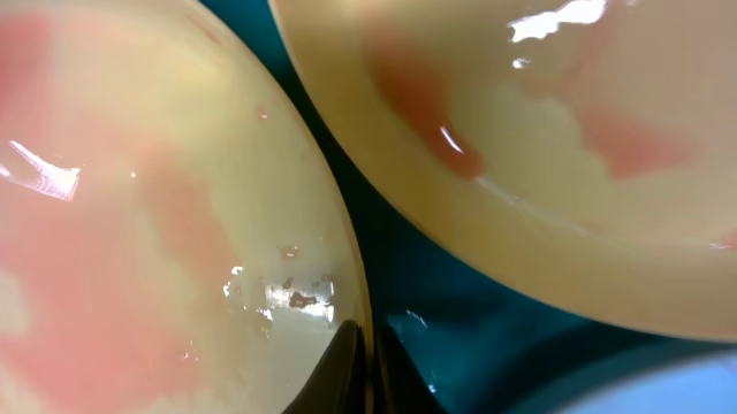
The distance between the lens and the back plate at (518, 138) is nine centimetres.
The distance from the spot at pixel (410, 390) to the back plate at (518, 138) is six centimetres.
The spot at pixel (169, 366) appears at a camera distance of twelve centimetres.
